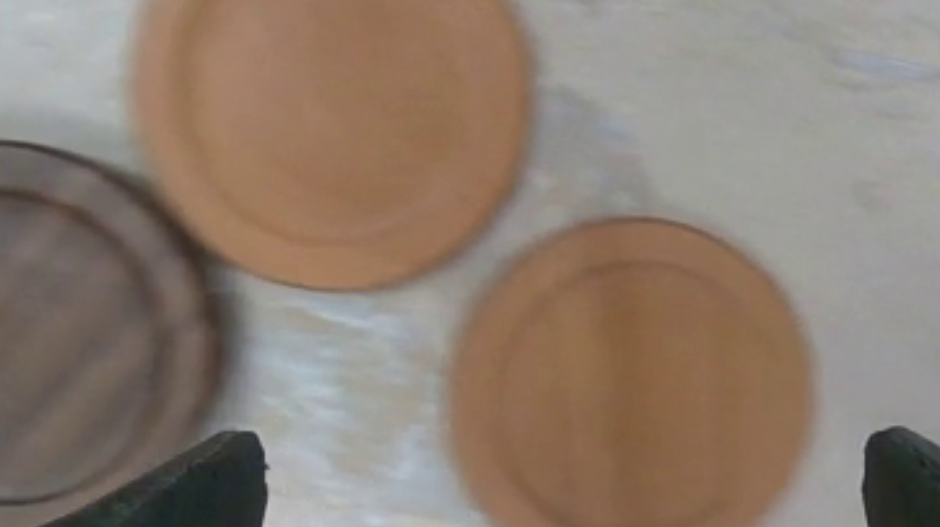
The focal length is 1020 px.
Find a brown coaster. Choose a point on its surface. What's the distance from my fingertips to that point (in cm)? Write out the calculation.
Where the fingertips would meet: pixel (562, 449), depth ≈ 15.0 cm
Brown coaster: pixel (629, 395), depth ≈ 25.0 cm
Forward = object depth - fingertip depth = 25.0 - 15.0 = 10.0 cm
Right of the fingertips ≈ 1.6 cm
Down from the fingertips ≈ -0.2 cm
Distance = √(forward² + right² + down²) = √(10.0² + 1.6² + (-0.2)²) = 10.1 cm
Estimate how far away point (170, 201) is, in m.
0.23
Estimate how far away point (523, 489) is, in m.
0.25
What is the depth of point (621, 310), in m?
0.25
